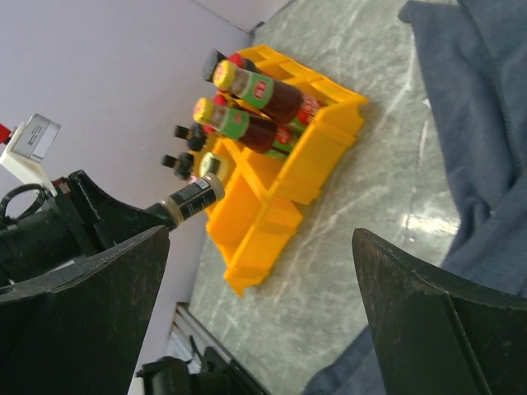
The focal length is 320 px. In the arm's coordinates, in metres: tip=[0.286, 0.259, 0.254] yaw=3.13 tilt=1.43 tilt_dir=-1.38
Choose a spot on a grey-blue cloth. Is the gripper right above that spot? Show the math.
Grey-blue cloth: pixel (471, 43)
Spot straight below the gripper: (494, 288)
Offset right in the picture: about 0.050 m (measured parallel to the ground, though from here the point appears left of the landing spot)
Offset up in the picture: about 0.236 m
Picture right, in the arm's axes = (cos(yaw), sin(yaw)) = (cos(3.13), sin(3.13)) = (-1.000, 0.012)
Picture up, in the arm's axes = (-sin(yaw), cos(yaw)) = (-0.012, -1.000)
Move = offset right * picture right + offset up * picture up = 0.050 * (-1.000, 0.012) + 0.236 * (-0.012, -1.000) = (-0.053, -0.235) m
New position = tip + move = (0.286, 0.259) + (-0.053, -0.235) = (0.233, 0.024) m
Distance to move = sqrt((-0.053)^2 + (-0.235)^2) = 0.241 m
Lined up (within 0.02 m)? 0.241 >= 0.02, so no
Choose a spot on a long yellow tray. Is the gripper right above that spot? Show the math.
Long yellow tray: pixel (257, 218)
Spot straight below the gripper: (494, 288)
Offset right in the picture: about -0.236 m
Offset up in the picture: about 0.119 m
Picture right, in the arm's axes = (cos(yaw), sin(yaw)) = (cos(3.13), sin(3.13)) = (-1.000, 0.012)
Picture up, in the arm's axes = (-sin(yaw), cos(yaw)) = (-0.012, -1.000)
Move = offset right * picture right + offset up * picture up = -0.236 * (-1.000, 0.012) + 0.119 * (-0.012, -1.000) = (0.235, -0.122) m
New position = tip + move = (0.286, 0.259) + (0.235, -0.122) = (0.521, 0.137) m
Distance to move = sqrt(0.235^2 + (-0.122)^2) = 0.265 m
Lined up (within 0.02 m)? 0.265 >= 0.02, so no
